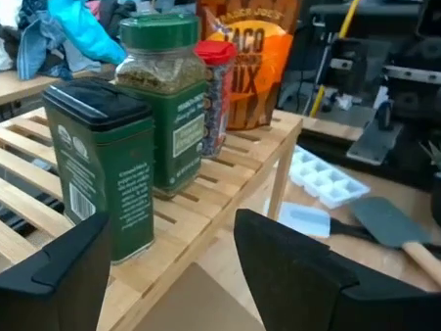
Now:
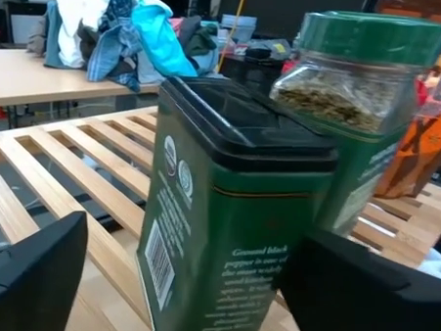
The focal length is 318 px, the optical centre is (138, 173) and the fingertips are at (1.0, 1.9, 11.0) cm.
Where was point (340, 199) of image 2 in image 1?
[169, 136]
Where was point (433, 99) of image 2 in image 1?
[253, 52]
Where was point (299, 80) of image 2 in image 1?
[127, 66]
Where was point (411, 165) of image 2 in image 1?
[255, 102]
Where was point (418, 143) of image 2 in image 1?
[253, 86]
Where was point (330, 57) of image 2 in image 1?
[139, 50]
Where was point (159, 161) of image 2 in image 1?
[58, 143]
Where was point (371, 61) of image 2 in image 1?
[159, 49]
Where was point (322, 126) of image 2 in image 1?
[143, 93]
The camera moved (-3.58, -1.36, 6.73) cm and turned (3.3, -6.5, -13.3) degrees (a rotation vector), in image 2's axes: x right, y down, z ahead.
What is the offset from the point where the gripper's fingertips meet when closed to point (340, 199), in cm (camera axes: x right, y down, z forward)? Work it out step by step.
In image 1: (169, 136)
Lens distortion: small
With the camera's turn undone = (169, 136) rotated by (-3.3, 6.5, 13.3) degrees = (211, 166)
Disparity in x = 211 − 340 = -129 px
Pixels from centre = 211 − 138 = 73 px
Depth = (focal length × move right − pixels from centre × move ahead) / disparity = (318 × (-3.58) − 73 × 6.73) / (-129) = (-1138.44 − 491.29) / (-129) = -1629.73 / (-129) = 12.6 cm
Right of the camera = (x − centre x) × depth / focal length = (340 − 138) × 12.6 / 318 = 8.0 cm
Down from the camera = (y − centre y) × depth / focal length = (199 − 173) × 12.6 / 318 = 1.0 cm
Offset = (right, down, depth) − fingertips = (8.0, 1.0, 12.6) − (1.0, 1.9, 11.0) = (7.0, -0.9, 1.6) cm
Is that point where the fingertips would close? no
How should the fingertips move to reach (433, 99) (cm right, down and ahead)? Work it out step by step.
In image 1: (253, 52)
Lens distortion: small
With the camera's turn undone = (253, 52) rotated by (-3.3, 6.5, 13.3) degrees = (317, 101)
Disparity in x = 317 − 433 = -116 px
Pixels from centre = 317 − 138 = 179 px
Depth = (focal length × move right − pixels from centre × move ahead) / disparity = (318 × (-3.58) − 179 × 6.73) / (-116) = (-1138.44 − 1204.67) / (-116) = -2343.11 / (-116) = 20.2 cm
Right of the camera ≈ 19.0 cm
Down from the camera ≈ -4.8 cm
Offset = (right, down, depth) − fingertips = (19.0, -4.8, 20.2) − (1.0, 1.9, 11.0) = (18.0, -6.7, 9.2) cm
Is that point where the fingertips would close? no
